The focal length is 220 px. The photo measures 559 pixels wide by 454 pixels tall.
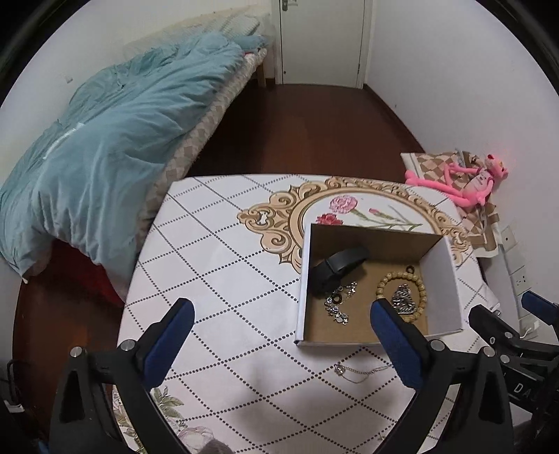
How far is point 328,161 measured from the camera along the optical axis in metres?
1.072

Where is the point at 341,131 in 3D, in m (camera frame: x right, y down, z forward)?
(0.397, -0.701, 1.254)

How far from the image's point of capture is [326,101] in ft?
5.063

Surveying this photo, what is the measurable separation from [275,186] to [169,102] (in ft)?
1.074

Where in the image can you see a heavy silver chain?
[403, 300]

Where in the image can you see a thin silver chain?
(356, 371)

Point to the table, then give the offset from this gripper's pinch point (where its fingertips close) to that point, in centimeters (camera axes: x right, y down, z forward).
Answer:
(223,265), offset (-7.6, 0.2, 14.4)

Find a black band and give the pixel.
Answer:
(337, 267)

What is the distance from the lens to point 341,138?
47.52 inches

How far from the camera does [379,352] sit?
0.206m

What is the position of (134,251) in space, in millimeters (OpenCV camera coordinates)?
(-232, 22, 281)

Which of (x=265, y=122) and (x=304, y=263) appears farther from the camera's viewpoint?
(x=265, y=122)

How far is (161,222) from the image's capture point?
31.5 cm

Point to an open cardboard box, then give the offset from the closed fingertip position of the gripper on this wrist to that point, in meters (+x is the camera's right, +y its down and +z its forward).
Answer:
[443, 279], offset (0.194, 0.016, 0.069)

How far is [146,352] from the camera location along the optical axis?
6.0 cm

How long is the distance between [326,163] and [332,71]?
146.1 cm

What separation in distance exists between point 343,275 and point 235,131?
1319 millimetres

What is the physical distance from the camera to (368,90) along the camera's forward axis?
5.584ft

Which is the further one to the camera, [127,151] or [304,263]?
[127,151]

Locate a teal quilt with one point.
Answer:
(104, 147)

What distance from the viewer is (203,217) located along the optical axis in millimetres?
318

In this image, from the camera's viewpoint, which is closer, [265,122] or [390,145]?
[390,145]

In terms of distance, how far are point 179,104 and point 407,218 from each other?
526 millimetres
